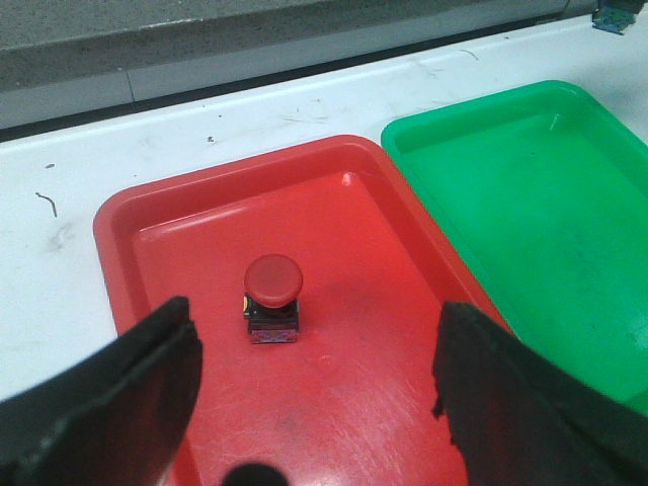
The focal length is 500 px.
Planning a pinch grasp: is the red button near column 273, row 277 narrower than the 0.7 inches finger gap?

no

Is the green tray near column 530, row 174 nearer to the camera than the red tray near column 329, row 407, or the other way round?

the red tray

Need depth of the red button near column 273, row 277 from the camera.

Roughly 32.3 centimetres from the viewpoint.

